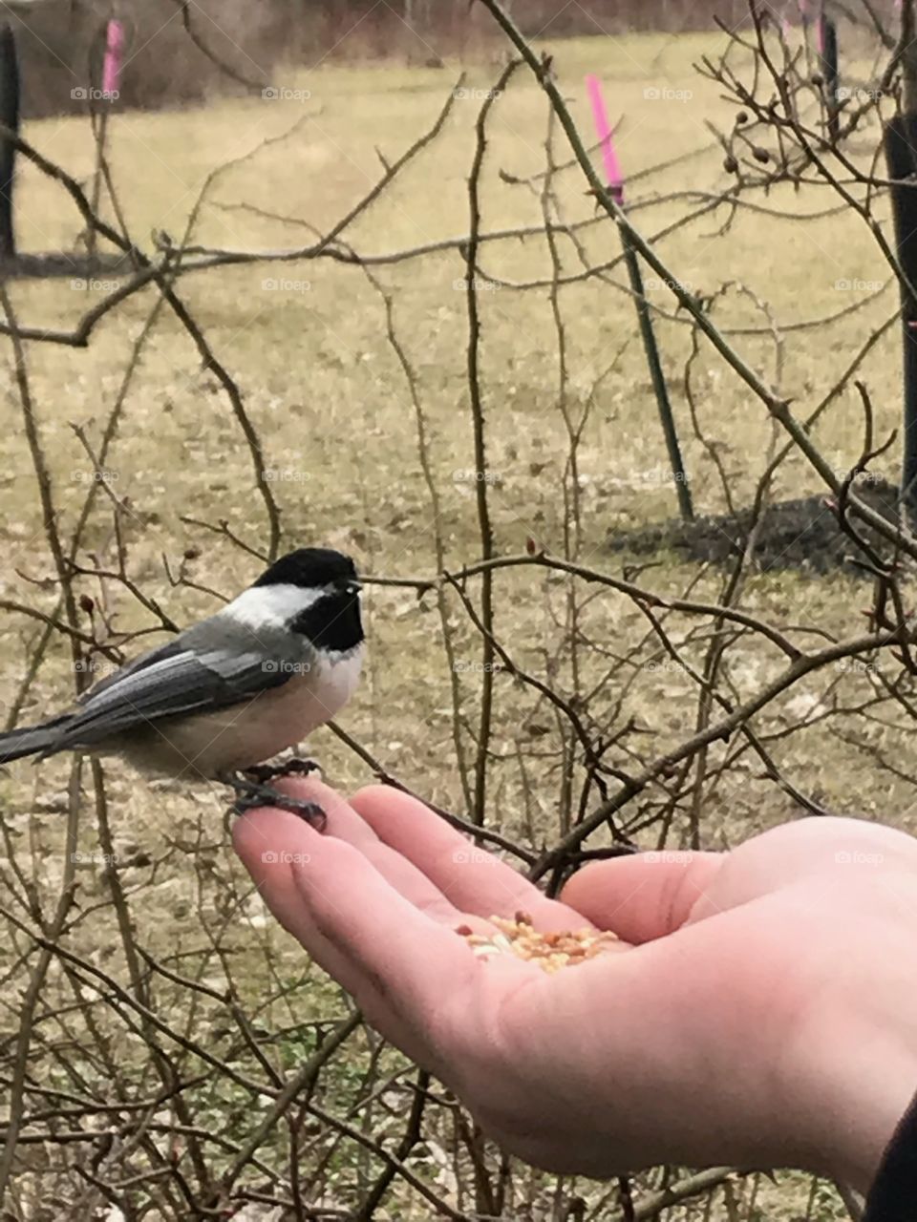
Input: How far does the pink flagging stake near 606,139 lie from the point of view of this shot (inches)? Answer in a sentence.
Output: From the lens, the pink flagging stake near 606,139 is about 184.7 inches away.
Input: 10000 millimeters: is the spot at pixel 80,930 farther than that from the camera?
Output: No.
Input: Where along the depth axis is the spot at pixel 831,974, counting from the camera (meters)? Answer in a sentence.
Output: Relative to the camera, the spot at pixel 831,974 sits at a depth of 2.832 meters.
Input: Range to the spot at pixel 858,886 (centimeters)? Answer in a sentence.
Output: The distance from the camera to the spot at pixel 858,886 is 301.1 centimeters.
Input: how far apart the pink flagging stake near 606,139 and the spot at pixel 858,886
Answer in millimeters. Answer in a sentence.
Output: The 3D distance between the pink flagging stake near 606,139 and the spot at pixel 858,886 comes to 2192 millimeters.
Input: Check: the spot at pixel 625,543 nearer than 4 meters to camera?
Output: No.
